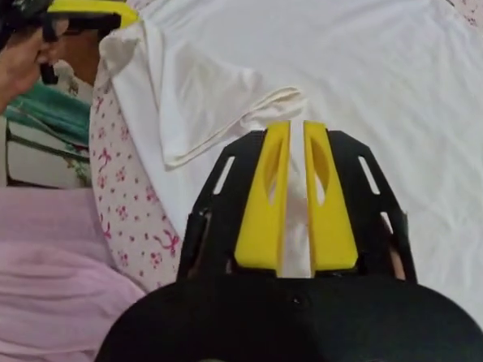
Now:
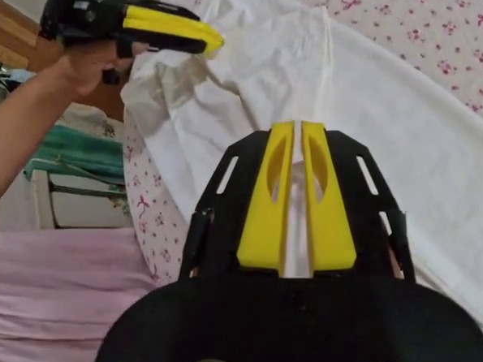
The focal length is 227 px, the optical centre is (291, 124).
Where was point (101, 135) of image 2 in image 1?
[64, 91]
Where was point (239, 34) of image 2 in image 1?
[233, 5]
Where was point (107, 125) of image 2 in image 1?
[72, 82]
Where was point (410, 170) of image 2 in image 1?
[377, 150]
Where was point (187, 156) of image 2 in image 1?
[161, 111]
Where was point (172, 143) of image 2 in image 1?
[147, 97]
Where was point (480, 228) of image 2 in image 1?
[436, 212]
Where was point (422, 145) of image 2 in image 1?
[390, 130]
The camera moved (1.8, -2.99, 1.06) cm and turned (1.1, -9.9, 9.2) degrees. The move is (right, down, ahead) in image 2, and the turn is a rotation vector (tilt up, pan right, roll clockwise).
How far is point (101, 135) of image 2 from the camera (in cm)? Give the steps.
Match in image 1: (64, 91)
Lens distortion: too large to triangulate
Depth ≈ 73.5 cm
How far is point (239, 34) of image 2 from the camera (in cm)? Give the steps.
Match in image 1: (233, 5)
Lens distortion: too large to triangulate
Depth ≈ 32.2 cm
